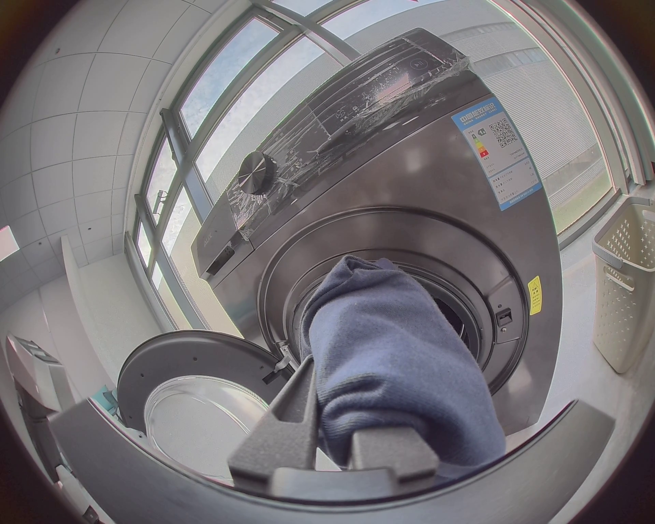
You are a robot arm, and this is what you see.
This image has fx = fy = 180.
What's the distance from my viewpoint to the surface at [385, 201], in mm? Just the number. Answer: 180
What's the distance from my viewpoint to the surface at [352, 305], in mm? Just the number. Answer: 77
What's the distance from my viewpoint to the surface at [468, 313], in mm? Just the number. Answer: 182
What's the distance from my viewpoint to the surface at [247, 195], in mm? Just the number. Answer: 236
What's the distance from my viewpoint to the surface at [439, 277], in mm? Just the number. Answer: 188
